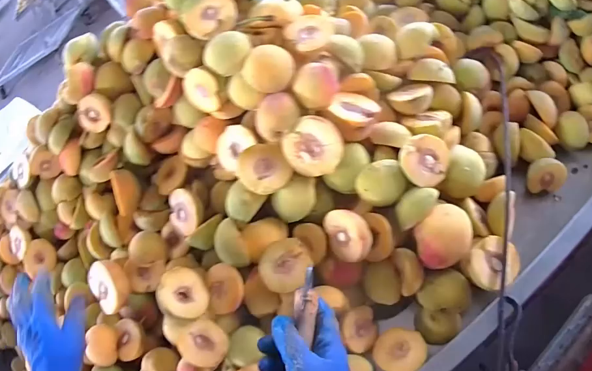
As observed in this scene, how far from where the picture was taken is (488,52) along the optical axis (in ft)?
1.88

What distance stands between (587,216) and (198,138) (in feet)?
1.75

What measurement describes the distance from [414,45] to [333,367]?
445 millimetres

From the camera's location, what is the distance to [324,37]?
47.6 cm

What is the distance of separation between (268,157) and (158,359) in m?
0.30

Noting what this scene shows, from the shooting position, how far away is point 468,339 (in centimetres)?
39.3

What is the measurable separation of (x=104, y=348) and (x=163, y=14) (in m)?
0.49

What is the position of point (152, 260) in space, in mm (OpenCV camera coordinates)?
(-201, 101, 523)

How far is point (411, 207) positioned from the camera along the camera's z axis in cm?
45.0

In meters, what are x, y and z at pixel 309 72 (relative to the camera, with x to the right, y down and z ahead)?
(0.014, -0.130, 0.455)

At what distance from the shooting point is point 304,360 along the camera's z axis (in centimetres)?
33.7

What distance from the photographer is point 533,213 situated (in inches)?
19.57

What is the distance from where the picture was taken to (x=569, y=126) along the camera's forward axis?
50.0cm

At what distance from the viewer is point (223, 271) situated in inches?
19.21

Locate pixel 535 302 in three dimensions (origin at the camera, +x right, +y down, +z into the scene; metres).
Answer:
(0.520, 0.264, 0.744)

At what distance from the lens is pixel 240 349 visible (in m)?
0.47

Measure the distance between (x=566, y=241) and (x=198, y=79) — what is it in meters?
0.51
